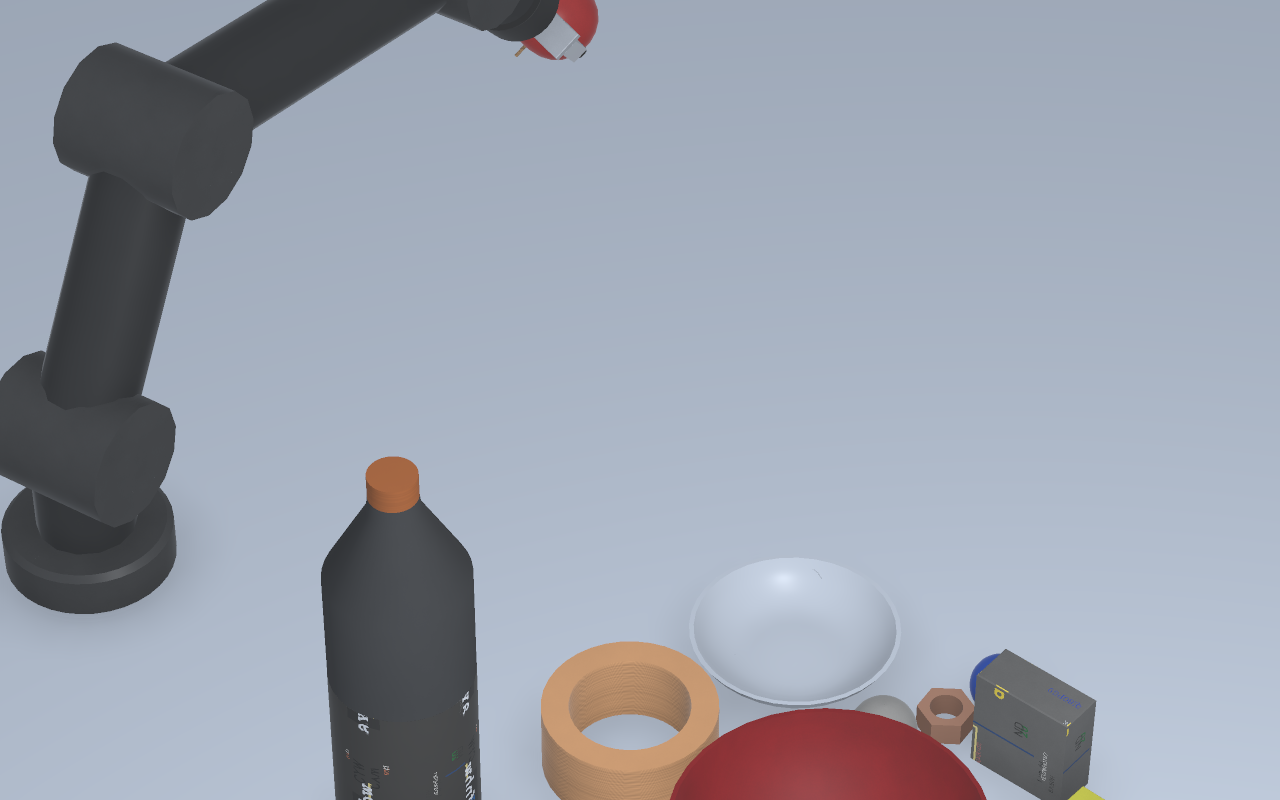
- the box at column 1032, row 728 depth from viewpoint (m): 2.67
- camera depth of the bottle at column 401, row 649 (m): 2.50
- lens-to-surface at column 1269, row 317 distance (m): 3.04
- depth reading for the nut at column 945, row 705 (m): 2.76
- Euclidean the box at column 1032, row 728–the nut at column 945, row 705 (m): 0.10
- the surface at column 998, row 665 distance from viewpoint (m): 2.69
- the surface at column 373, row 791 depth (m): 2.59
